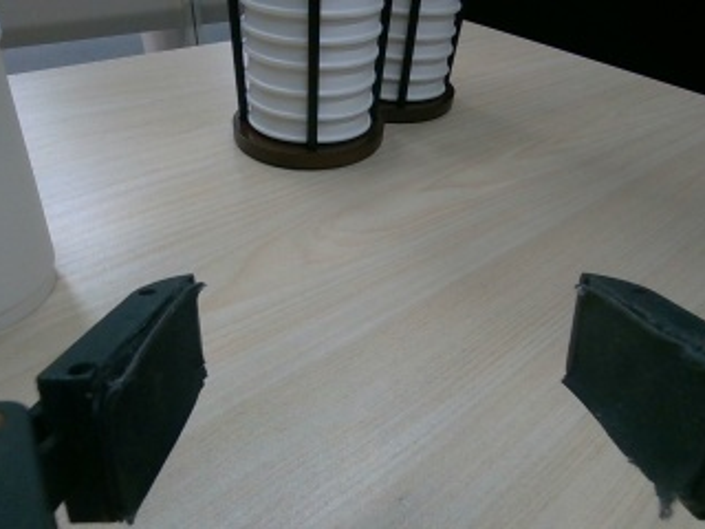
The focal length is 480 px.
Work out how far pixel (177, 503) is from pixel (296, 265). Use inches. No need to be exact.
5
Estimate how far from the lens pixel (333, 159) is. Use inches. No need to be exact.
12
Which is closer to the camera if you compare pixel (551, 175) and pixel (177, 503)?
pixel (177, 503)
Checking: how far is pixel (60, 232) from pixel (58, 177) in inches? No need to be exact.
2
From the camera, how far is pixel (60, 232) in inches? No need to be exact.
9
the depth at pixel (296, 265) in inches? No need to be exact.
9
